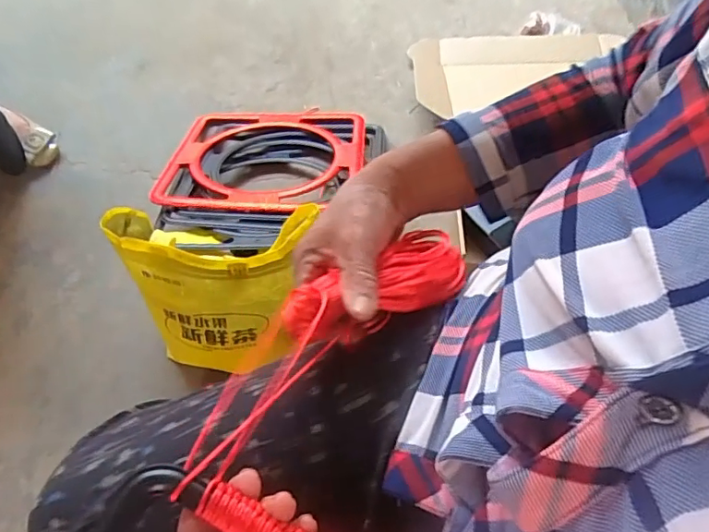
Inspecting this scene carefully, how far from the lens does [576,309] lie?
0.250m

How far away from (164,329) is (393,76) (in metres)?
0.676

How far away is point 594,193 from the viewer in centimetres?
27.4

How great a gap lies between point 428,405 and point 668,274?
169mm

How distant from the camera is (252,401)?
388mm

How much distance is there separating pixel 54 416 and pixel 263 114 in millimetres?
647

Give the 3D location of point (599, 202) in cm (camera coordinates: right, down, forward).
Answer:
(11.6, -3.0, 27.0)

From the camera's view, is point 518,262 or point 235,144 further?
point 235,144

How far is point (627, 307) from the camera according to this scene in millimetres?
236

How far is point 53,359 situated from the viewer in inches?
30.92

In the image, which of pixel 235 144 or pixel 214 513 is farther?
pixel 235 144

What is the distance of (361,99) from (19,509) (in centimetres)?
88.9

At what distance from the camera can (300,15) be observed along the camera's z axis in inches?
45.81

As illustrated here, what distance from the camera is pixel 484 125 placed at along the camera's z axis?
415 millimetres

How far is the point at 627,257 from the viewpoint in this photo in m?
0.245

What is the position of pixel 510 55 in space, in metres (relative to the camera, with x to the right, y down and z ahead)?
(0.304, -0.417, 1.106)

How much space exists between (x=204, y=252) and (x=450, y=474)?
1.771ft

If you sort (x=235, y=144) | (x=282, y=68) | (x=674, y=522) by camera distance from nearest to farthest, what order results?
(x=674, y=522) → (x=235, y=144) → (x=282, y=68)

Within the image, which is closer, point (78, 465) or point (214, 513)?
point (214, 513)

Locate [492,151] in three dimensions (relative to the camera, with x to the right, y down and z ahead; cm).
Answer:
(10.1, -8.6, 41.4)

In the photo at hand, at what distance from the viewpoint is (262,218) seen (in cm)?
80.3

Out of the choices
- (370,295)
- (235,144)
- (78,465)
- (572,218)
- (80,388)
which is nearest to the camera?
(572,218)

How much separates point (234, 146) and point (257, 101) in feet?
0.445
